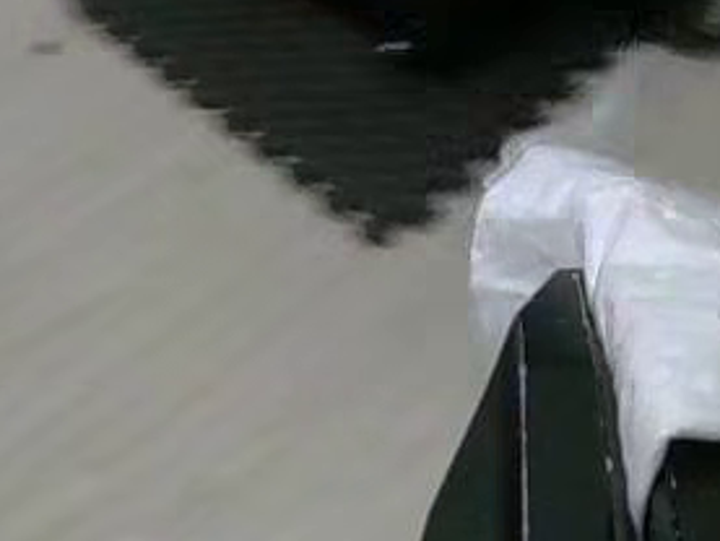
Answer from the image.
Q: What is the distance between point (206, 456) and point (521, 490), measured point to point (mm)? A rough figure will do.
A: 842
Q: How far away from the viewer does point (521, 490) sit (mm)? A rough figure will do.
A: 73
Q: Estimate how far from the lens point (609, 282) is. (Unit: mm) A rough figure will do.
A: 94
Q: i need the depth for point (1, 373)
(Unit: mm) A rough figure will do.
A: 965
